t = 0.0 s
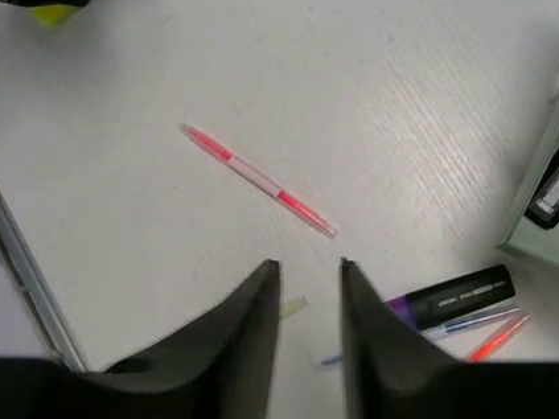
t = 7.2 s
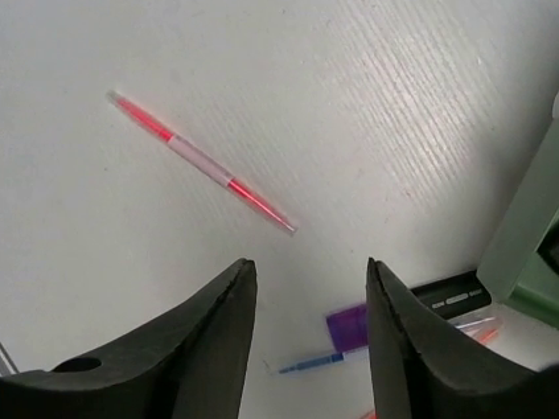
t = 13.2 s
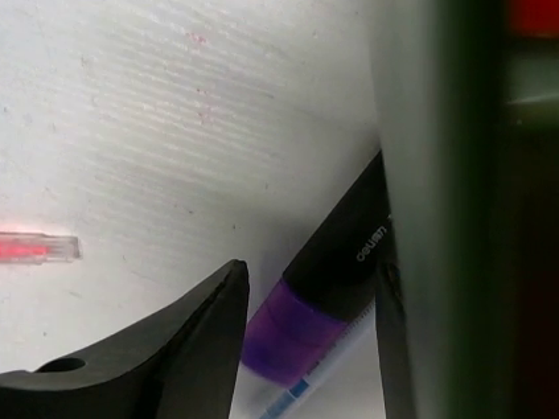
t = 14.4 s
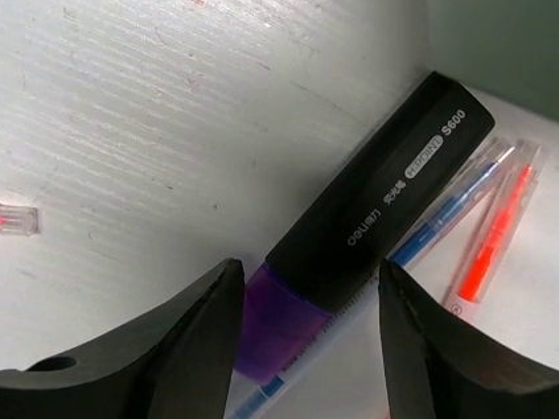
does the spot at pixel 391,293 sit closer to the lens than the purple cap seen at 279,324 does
yes
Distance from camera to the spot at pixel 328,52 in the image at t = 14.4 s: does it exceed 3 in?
yes
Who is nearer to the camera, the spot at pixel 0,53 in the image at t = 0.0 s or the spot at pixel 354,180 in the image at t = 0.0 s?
spot at pixel 354,180 in the image at t = 0.0 s
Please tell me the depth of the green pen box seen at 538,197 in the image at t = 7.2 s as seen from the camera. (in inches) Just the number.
8
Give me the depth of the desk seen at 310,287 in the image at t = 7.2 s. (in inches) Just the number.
14
